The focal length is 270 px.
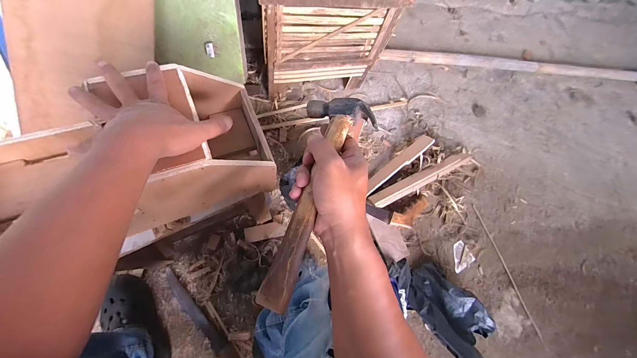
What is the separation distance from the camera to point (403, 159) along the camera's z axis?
849 millimetres

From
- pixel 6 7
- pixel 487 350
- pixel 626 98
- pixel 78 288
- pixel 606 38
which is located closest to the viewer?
pixel 78 288

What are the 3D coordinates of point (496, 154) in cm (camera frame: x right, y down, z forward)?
(61.1, -8.5, 92.0)

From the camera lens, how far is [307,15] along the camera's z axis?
24.94 inches

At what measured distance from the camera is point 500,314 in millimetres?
799

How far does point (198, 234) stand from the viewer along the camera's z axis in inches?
29.68

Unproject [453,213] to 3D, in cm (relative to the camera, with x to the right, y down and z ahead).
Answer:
(42.6, 10.9, 84.4)

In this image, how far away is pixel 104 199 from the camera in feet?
0.682

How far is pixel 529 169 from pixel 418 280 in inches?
21.59

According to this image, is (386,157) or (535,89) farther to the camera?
(535,89)

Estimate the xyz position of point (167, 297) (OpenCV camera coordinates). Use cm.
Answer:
(-40.2, 31.6, 71.2)

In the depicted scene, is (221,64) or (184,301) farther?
(221,64)

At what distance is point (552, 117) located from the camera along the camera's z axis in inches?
37.73

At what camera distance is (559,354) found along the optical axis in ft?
2.669

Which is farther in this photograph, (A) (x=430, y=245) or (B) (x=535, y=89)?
(B) (x=535, y=89)

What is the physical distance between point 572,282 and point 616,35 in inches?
40.52

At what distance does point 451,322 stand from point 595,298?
0.499 m

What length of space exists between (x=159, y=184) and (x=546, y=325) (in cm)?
108.6

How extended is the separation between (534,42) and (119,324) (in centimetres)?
165.5

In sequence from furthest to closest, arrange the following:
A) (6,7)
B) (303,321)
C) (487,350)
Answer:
(487,350), (6,7), (303,321)

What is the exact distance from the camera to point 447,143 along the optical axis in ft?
2.988

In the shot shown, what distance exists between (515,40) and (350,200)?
125.1 centimetres

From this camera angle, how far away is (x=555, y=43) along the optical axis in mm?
1073
